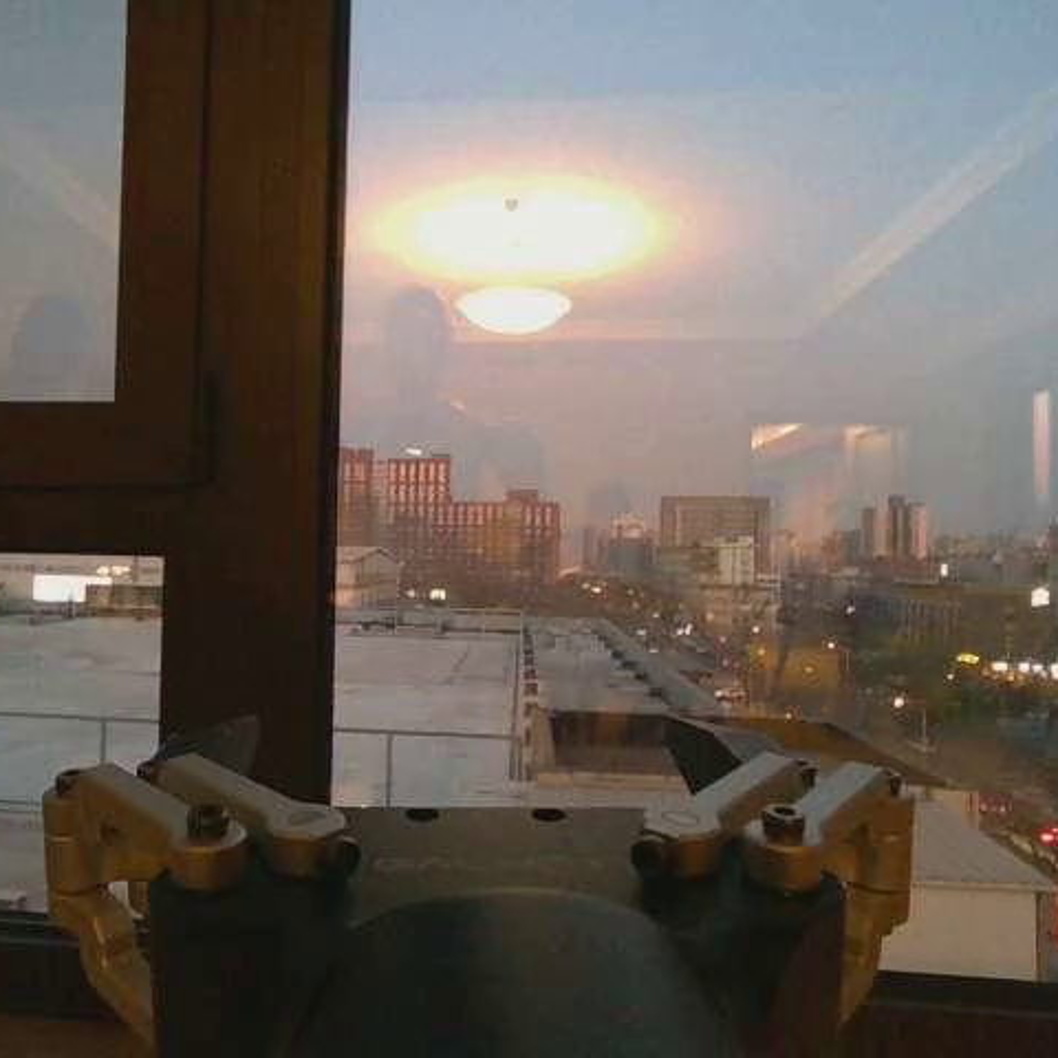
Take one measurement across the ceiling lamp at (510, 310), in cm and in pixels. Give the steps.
Physical size ≈ 7.1 cm
Opposite edges: (459, 310), (569, 310)
Size in the image = 569 − 459 = 110 px
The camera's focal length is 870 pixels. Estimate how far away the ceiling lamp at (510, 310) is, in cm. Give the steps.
Depth = focal length × physical size / size in the image = 870 × 7.1 / 110 = 56.2 cm
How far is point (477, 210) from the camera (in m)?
0.552
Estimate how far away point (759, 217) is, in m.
0.551
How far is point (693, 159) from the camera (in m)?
0.549
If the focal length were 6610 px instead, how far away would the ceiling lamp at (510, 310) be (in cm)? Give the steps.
Depth = focal length × physical size / size in the image = 6610 × 7.1 / 110 = 426.6 cm
